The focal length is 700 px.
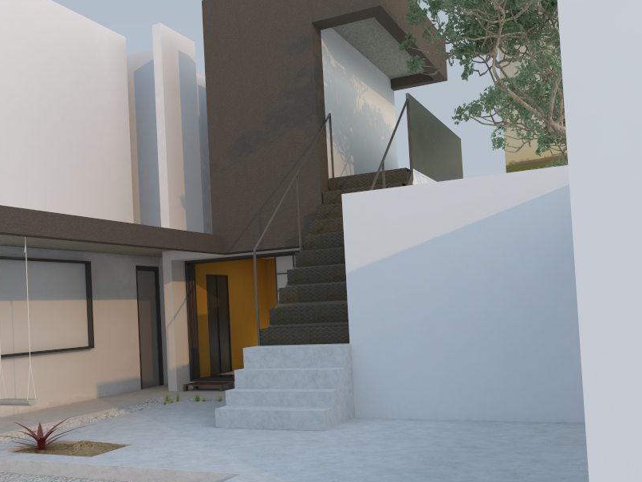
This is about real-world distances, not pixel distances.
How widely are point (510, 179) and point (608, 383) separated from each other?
171 inches

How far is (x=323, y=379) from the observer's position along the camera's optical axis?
22.1 feet

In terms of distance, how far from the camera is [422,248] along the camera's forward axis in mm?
6794

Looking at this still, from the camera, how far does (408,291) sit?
22.4 ft

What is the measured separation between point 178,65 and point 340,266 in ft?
17.6

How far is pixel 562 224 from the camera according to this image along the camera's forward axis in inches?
248

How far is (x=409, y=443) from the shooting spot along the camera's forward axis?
18.2ft

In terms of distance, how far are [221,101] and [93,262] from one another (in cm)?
307

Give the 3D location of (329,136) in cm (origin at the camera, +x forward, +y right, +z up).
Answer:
(1009, 12, 147)

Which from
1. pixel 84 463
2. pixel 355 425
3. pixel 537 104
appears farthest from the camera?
pixel 537 104

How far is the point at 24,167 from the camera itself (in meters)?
9.42

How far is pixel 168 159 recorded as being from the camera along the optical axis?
11.1 m

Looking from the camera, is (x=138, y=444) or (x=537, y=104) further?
(x=537, y=104)

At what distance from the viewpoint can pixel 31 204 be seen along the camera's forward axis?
947 cm

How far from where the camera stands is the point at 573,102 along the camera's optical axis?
247 cm

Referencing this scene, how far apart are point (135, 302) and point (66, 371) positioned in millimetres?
1867

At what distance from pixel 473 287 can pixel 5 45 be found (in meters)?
6.94

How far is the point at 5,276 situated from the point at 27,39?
3328 mm

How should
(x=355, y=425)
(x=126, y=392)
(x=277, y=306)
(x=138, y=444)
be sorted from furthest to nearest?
(x=126, y=392) → (x=277, y=306) → (x=355, y=425) → (x=138, y=444)

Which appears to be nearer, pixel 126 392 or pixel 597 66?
pixel 597 66

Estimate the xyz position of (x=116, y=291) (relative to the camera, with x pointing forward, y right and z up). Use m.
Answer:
(10.89, -3.20, -0.79)

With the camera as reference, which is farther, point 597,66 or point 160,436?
point 160,436

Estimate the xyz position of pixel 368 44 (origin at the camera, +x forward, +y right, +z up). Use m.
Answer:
(11.26, 0.74, 3.06)
